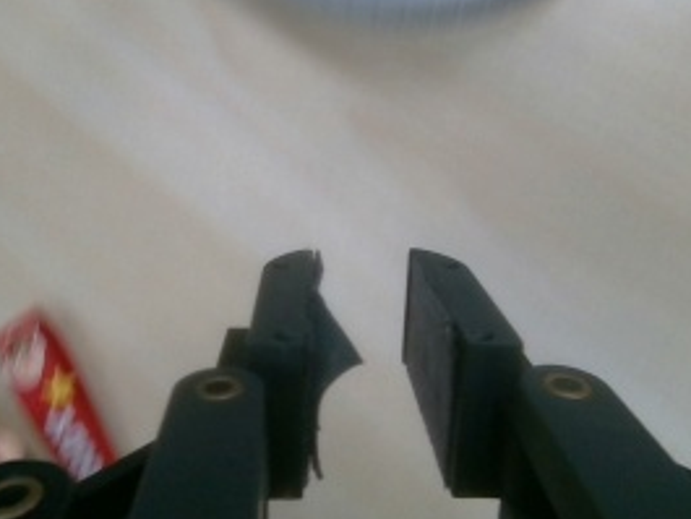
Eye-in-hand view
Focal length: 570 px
**Question:** Guess how far the surface at [56, 204] is from the lens. Roughly is fine.
**Answer:** 0.20 m or so.

**Question:** Depth to the surface at [69, 196], please. Roughly is fine.
**Answer:** It's roughly 0.20 m from the lens.

**Question:** How far does the camera sit from the surface at [634, 319]? Roughly is fine.
**Answer:** Looks like 0.18 m.

